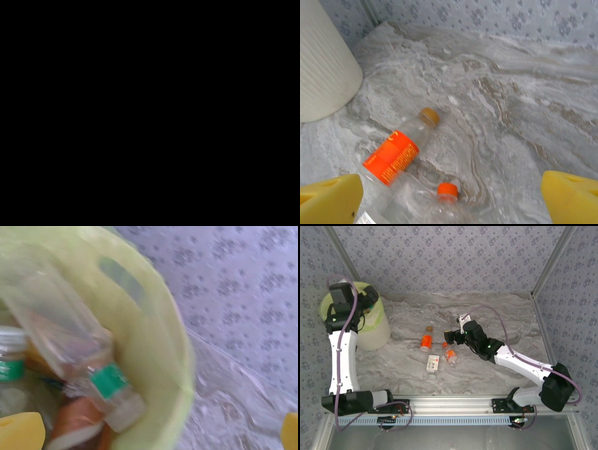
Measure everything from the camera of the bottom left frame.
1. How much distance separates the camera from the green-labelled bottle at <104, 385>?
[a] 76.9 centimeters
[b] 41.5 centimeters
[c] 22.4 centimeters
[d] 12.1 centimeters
c
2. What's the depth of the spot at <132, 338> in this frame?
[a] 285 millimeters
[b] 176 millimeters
a
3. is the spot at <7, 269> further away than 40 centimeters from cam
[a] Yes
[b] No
b
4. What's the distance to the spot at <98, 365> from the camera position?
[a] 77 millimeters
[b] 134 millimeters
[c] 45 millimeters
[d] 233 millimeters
d
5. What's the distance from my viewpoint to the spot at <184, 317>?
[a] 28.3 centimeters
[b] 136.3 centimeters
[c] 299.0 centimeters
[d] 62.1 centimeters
d
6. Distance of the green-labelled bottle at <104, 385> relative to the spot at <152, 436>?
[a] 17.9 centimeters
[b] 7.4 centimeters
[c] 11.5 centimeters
b
